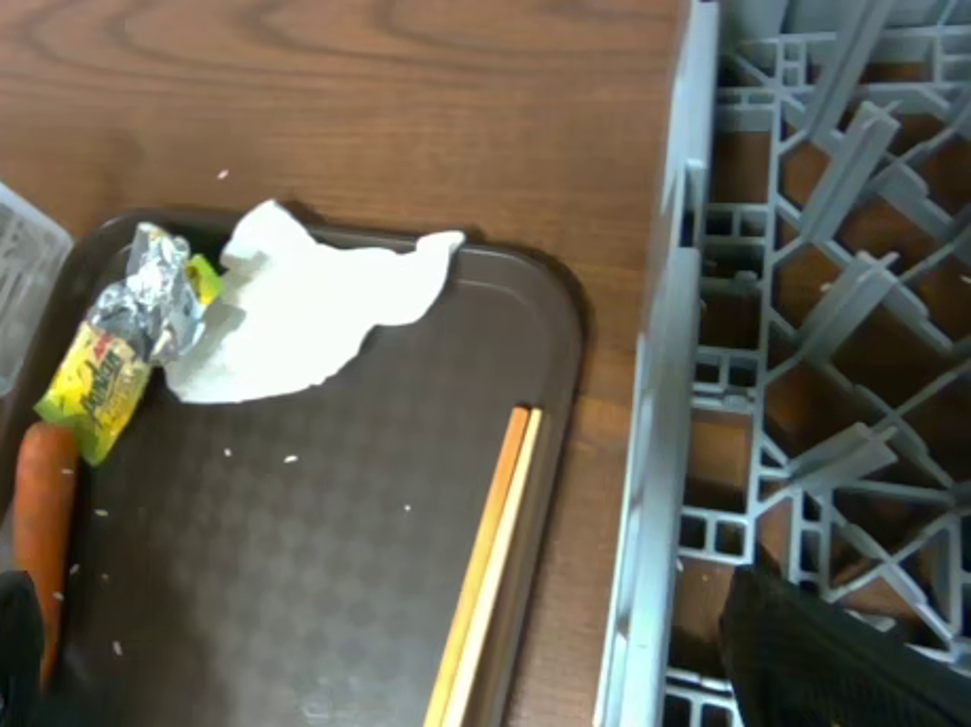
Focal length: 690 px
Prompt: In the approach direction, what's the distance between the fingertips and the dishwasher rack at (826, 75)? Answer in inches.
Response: about 9.2 inches

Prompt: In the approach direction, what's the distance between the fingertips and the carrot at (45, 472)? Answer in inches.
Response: about 8.9 inches

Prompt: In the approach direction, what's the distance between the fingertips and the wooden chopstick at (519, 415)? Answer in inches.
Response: about 8.0 inches

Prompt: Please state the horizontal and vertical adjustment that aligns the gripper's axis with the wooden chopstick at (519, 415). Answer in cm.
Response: right by 5.7 centimetres, down by 7.3 centimetres

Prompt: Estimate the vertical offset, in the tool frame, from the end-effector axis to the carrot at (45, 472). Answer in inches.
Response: down by 4.7 inches

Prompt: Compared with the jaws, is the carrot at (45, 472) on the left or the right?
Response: left

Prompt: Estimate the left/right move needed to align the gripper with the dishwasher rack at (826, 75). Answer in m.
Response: right by 0.176 metres

